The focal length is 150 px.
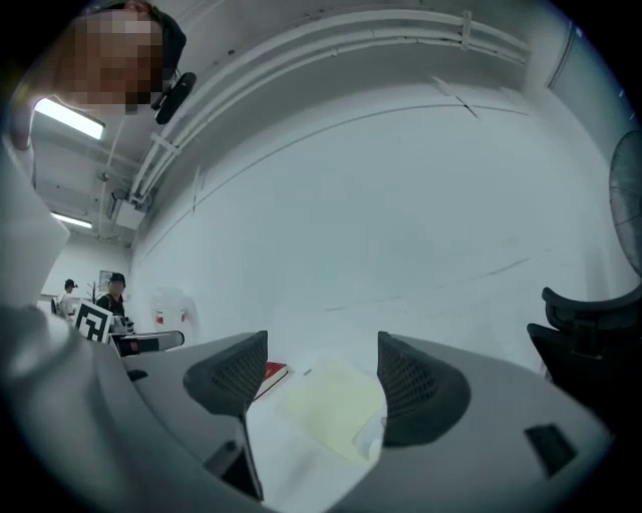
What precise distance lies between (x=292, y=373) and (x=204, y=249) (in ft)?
3.50

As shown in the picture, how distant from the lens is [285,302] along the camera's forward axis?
2.330 ft

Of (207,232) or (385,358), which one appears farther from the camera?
(207,232)

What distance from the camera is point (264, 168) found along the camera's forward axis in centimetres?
92.2

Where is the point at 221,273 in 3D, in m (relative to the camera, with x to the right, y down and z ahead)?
(-0.664, 0.106, 0.898)

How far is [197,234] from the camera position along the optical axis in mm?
1088

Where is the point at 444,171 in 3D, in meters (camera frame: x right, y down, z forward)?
(0.596, -0.412, 0.548)

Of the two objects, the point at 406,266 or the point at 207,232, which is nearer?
the point at 406,266

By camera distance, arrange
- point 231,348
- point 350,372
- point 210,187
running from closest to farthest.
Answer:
point 231,348 → point 350,372 → point 210,187

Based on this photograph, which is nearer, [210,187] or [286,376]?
[286,376]

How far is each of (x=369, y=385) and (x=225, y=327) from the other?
34.81 inches

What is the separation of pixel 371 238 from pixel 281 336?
24.82 inches

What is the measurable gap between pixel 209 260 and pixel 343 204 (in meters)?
1.01

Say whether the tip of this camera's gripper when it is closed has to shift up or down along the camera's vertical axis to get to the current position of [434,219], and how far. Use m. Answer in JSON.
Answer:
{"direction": "up", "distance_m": 0.212}

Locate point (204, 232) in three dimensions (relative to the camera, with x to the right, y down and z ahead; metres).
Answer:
(-0.956, -0.199, 1.050)

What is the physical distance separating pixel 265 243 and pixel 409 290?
2.424ft

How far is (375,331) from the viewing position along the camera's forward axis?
1.828 ft

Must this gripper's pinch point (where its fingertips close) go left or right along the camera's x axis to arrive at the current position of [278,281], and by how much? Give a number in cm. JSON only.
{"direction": "left", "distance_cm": 20.8}

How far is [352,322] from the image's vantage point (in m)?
0.59

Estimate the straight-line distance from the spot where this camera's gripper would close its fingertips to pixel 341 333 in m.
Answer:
0.57

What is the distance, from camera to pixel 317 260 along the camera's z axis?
690mm

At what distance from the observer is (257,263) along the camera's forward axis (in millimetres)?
804

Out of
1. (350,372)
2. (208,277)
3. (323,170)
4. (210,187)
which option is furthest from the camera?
(210,187)

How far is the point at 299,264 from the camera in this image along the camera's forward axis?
2.353 feet

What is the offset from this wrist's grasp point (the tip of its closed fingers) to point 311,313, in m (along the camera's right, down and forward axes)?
(-0.036, 0.201, 0.552)

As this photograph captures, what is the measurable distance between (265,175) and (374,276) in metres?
0.91

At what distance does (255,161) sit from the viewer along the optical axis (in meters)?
0.97
